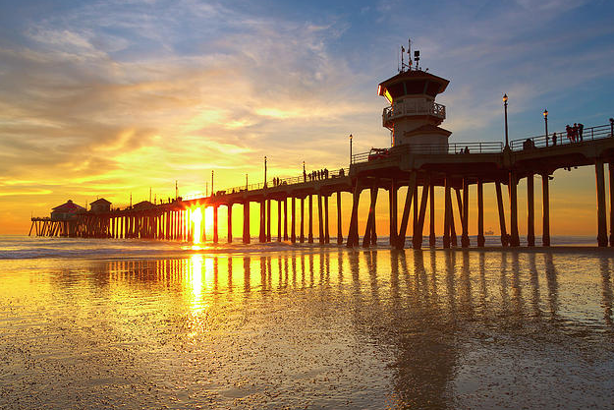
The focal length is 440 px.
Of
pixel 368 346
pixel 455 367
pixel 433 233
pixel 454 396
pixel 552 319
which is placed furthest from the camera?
pixel 433 233

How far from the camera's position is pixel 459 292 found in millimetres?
10962

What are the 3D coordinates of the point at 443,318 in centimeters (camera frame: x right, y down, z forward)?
(240, 200, 781)

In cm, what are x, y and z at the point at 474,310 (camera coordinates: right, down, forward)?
(320, 203, 856)

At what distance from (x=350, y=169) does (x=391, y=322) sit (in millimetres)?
31982

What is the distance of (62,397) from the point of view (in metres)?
3.96

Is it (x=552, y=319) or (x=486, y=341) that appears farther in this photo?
(x=552, y=319)

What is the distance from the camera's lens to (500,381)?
4.45 m

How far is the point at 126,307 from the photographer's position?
9127 millimetres

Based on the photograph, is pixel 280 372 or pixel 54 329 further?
pixel 54 329

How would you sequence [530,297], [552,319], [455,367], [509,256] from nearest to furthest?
[455,367]
[552,319]
[530,297]
[509,256]

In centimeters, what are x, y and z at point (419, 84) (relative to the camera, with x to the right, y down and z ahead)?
(1040, -1118, 4136)

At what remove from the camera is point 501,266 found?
1752cm

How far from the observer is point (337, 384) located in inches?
171

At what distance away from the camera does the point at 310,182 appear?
1942 inches

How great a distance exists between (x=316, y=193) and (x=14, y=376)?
46.5 metres

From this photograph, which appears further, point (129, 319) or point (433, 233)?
point (433, 233)

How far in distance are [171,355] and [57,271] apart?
1534cm

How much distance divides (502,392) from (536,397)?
0.91ft

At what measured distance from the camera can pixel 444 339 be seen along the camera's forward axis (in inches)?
245

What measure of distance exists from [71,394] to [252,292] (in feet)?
24.4

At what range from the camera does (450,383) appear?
4.40 meters

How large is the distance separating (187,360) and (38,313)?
16.3ft
